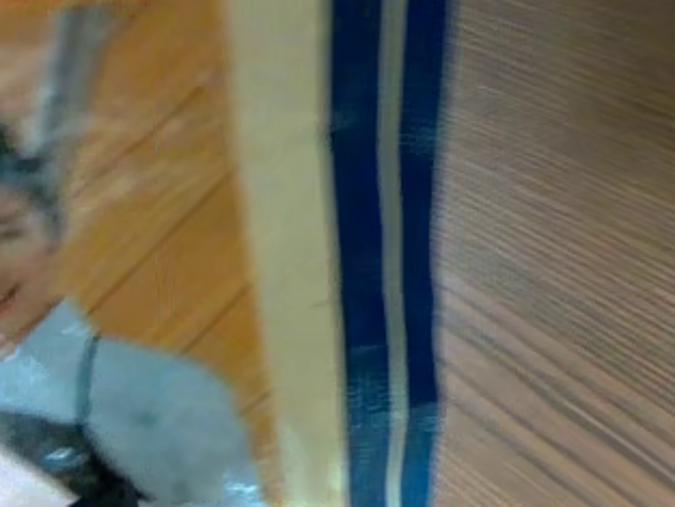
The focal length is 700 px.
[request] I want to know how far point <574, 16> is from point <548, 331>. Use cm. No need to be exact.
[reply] It's about 9cm.
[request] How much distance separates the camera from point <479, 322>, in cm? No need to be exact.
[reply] That's 21cm.
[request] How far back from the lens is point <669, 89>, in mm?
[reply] Its depth is about 170mm.
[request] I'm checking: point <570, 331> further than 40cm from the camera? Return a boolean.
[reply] False
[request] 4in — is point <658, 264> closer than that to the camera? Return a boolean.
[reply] False
